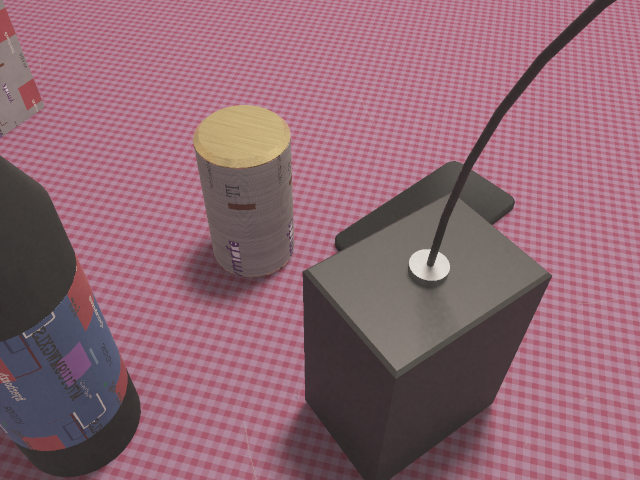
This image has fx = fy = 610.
Prompt: Distance of the can near (247, 188) from camera < 0.6 meters? Reply YES or NO.
Response: YES.

Prompt: Can you estimate how far the surface at (447, 341) is from the can near (247, 188), in m? No need to be exact.
Response: 0.19 meters.

Prompt: What is the depth value of the surface at (271, 330), in m? No need to be exact.
Response: 0.45 meters.

Prompt: Camera-to-surface at (447, 341) range, in m? No need to be exact.
Response: 0.28 meters.

Prompt: Which is the more faraway one, the surface at (70, 301) or the surface at (526, 438)?
Response: The surface at (526, 438).

Prompt: in the picture how much farther away the surface at (83, 243) is than the surface at (493, 394)
Report lengths in m. No need to be exact.
Response: 0.11 meters.

Prompt: distance from camera to the surface at (121, 338), in m? No need to be exact.
Response: 0.45 meters.

Prompt: Distance of the surface at (271, 330) relative to the surface at (121, 338), in m? No need to be exact.
Response: 0.11 meters.

